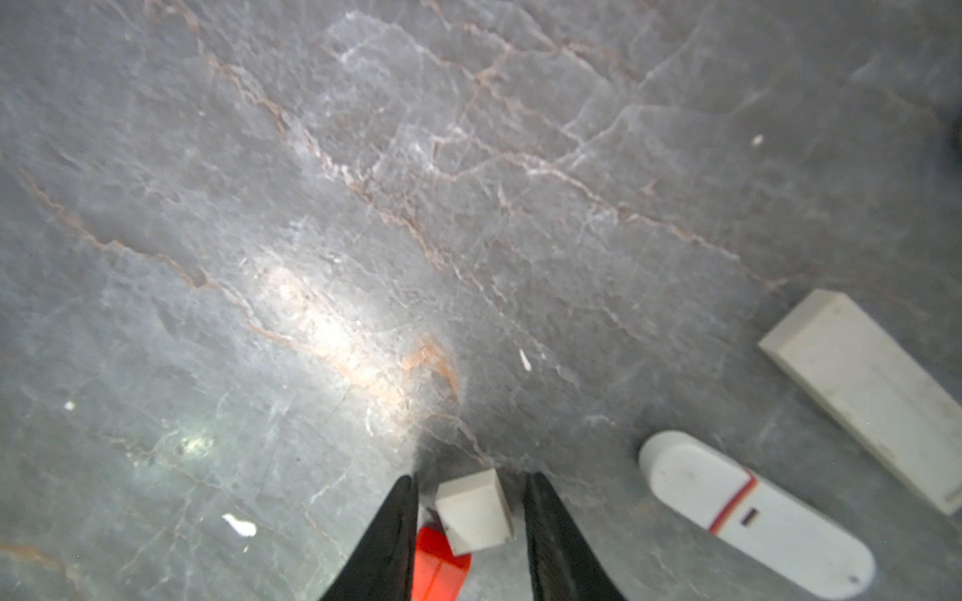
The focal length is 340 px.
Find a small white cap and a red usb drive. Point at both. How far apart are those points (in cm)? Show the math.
Small white cap: at (471, 512), depth ~ 9.2 cm
Red usb drive: at (440, 566), depth ~ 9.6 cm
Offset across the image ~ 1.9 cm
Depth offset = 9.6 - 9.2 = 0.4 cm
Distance = sqrt(offset across the image**2 + depth offset**2) = sqrt(1.9**2 + 0.4**2) = 1.9 cm
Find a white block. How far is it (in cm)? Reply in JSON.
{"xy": [864, 395], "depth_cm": 7.6}
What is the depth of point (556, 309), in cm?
8.7
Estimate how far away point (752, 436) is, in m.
0.088
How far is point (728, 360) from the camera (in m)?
0.085
